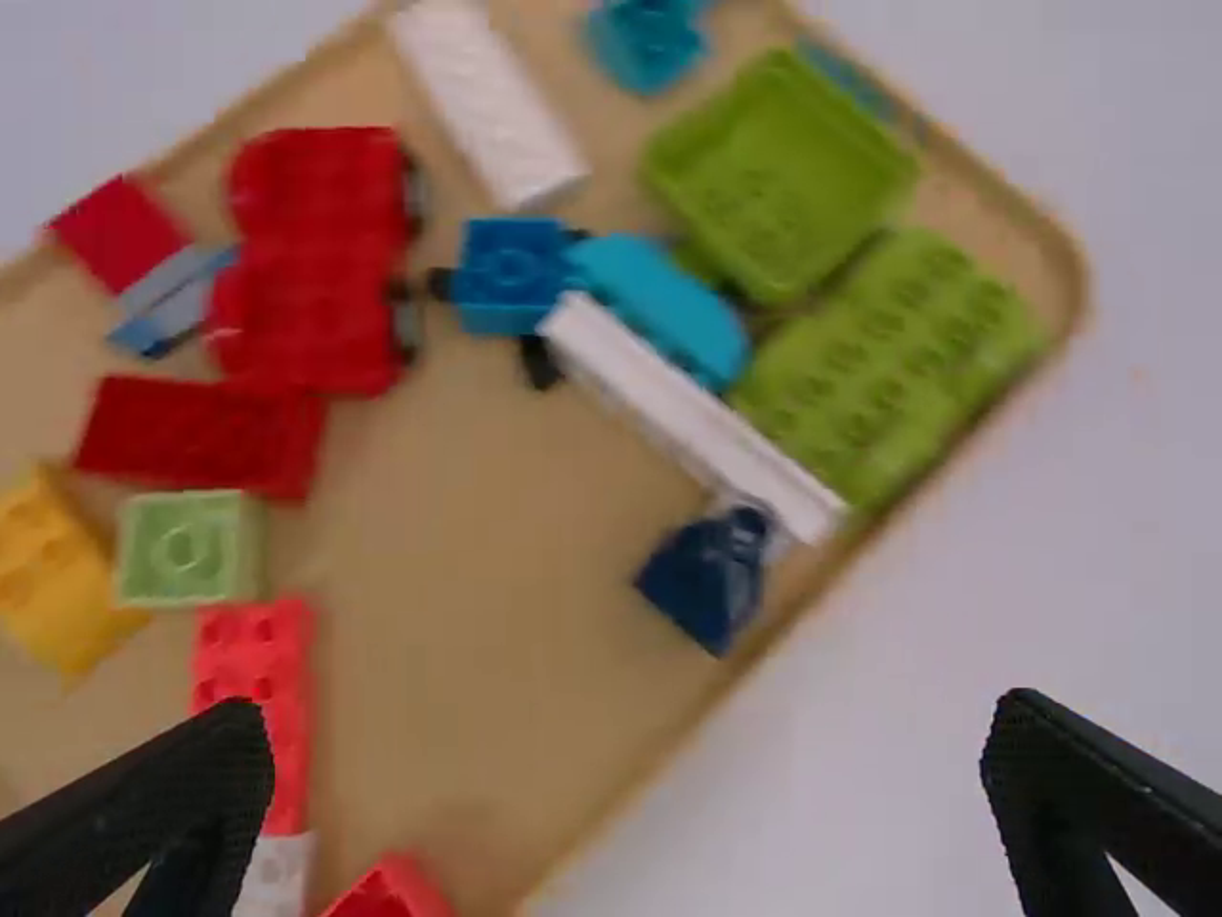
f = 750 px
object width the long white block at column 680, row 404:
1.9 cm.
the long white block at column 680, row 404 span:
9.9 cm.
